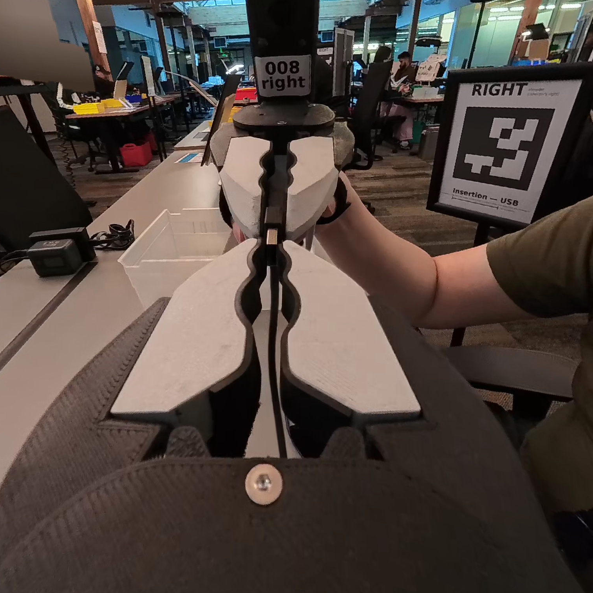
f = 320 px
From the camera's viewpoint, the farther of the spot at pixel 60,286 and the spot at pixel 455,235 is the spot at pixel 455,235.
Comparing how far the spot at pixel 473,418 and the spot at pixel 10,311 are from the camera, the nearer is the spot at pixel 473,418.
Between the spot at pixel 115,303 and the spot at pixel 346,255, the one that comes first in depth is the spot at pixel 346,255.
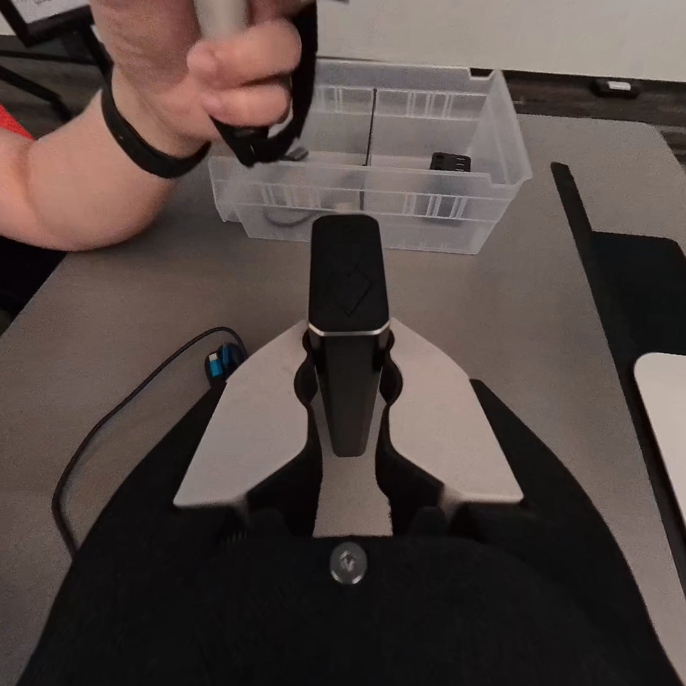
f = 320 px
From the camera's viewpoint, the farther of the spot at pixel 361,497 and the spot at pixel 676,146 is the spot at pixel 676,146.
Comparing how far the spot at pixel 369,386 and the spot at pixel 589,353 are from the camera, the nearer is the spot at pixel 369,386.
Between the spot at pixel 645,272 and the spot at pixel 139,135, the one that comes first in depth is the spot at pixel 139,135.
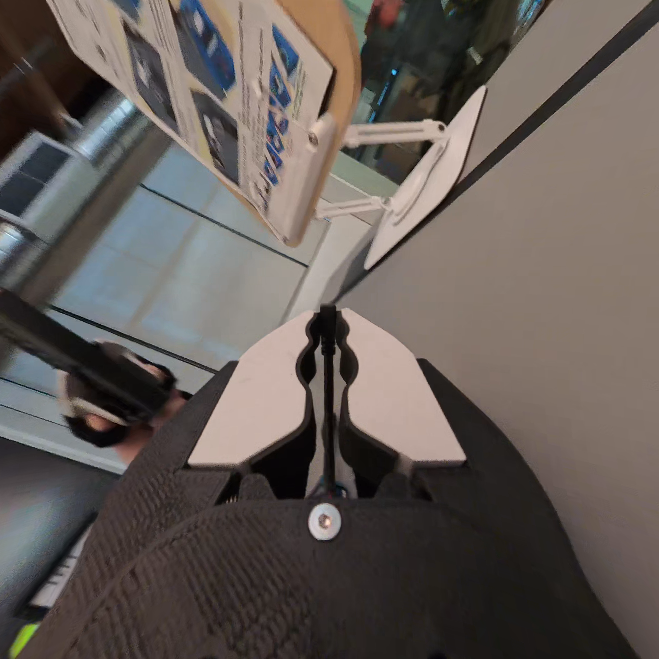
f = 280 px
From the camera's viewpoint, the farther of the spot at pixel 338,31 and the spot at pixel 504,426 is the spot at pixel 338,31.
Comparing how far the spot at pixel 458,143 and the spot at pixel 478,323 are from the camera, the nearer is the spot at pixel 478,323.
Between the spot at pixel 256,334 and the spot at pixel 291,596, the one that comes first in depth is the spot at pixel 291,596.
